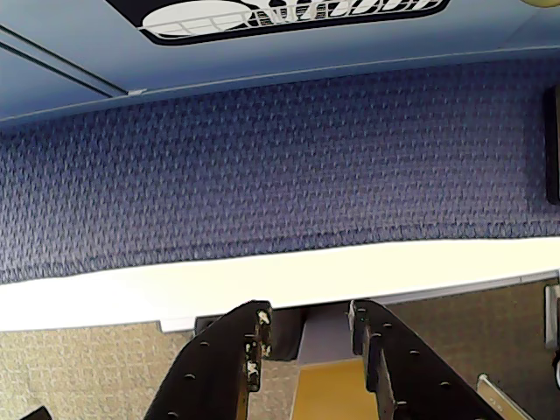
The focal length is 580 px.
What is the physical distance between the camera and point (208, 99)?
339mm

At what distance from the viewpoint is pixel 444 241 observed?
1.160 ft

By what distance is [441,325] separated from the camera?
1079 millimetres

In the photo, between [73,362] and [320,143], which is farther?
[73,362]

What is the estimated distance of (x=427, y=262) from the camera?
36.0cm

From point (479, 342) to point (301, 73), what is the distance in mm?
890

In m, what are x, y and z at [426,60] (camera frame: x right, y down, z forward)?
(0.074, -0.087, 0.334)

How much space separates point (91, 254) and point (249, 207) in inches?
4.12

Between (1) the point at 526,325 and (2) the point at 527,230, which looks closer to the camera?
(2) the point at 527,230

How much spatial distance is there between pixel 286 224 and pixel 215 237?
1.72 inches

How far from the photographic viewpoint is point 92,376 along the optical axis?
1110 mm

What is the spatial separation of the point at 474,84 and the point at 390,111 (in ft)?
0.17

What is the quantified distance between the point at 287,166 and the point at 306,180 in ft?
0.05

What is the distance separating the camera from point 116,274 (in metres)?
0.36

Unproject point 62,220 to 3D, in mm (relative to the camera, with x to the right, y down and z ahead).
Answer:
(-148, 8, 349)

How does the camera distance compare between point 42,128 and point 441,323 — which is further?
point 441,323

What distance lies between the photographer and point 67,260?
35.3cm

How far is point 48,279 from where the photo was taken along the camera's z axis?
359mm

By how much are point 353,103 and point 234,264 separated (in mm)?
123

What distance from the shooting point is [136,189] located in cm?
34.5

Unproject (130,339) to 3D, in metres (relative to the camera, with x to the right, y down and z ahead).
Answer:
(-0.328, 0.254, 1.090)
